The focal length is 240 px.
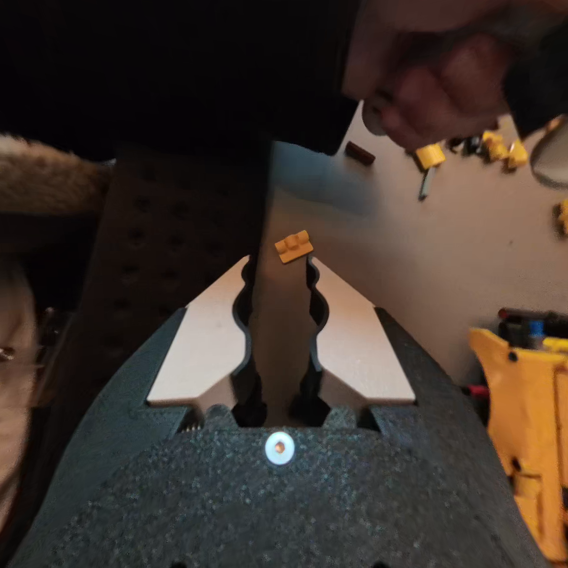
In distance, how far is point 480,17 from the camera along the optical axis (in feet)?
0.27

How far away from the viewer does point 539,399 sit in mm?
111

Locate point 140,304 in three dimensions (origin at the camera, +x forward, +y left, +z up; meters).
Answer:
(0.142, 0.086, -0.012)

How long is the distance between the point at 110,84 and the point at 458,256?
23.3cm

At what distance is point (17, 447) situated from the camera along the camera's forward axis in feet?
0.57

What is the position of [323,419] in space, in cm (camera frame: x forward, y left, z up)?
(15.0, -2.5, -8.5)

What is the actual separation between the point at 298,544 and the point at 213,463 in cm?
2.0

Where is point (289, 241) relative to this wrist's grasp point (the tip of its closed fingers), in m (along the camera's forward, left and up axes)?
(0.013, -0.005, 0.014)

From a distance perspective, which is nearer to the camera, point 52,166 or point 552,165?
point 552,165

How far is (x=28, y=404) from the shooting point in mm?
179

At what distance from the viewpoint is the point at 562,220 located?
16.9cm

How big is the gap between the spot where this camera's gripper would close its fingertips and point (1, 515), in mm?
270

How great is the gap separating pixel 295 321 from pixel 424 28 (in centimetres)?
14.9

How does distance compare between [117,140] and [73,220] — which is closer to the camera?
[117,140]

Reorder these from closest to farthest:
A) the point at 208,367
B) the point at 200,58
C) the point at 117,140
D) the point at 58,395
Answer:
the point at 208,367 → the point at 200,58 → the point at 58,395 → the point at 117,140

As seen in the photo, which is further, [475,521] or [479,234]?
[479,234]

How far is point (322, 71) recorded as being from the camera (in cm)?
10.1

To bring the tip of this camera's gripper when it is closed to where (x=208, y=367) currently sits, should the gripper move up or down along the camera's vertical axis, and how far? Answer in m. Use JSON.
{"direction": "down", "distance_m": 0.040}

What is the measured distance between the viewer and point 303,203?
177 millimetres

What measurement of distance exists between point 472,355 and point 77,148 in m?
0.30

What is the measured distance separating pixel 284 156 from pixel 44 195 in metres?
0.16

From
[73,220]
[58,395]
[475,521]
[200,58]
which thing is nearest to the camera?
[475,521]

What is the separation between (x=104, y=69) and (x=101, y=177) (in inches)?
2.85

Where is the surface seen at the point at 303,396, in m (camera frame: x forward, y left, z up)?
(0.155, -0.012, -0.073)

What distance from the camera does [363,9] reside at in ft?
0.30

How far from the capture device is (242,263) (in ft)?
0.40

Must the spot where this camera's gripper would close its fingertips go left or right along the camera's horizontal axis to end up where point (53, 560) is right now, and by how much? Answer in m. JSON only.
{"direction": "left", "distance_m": 0.035}
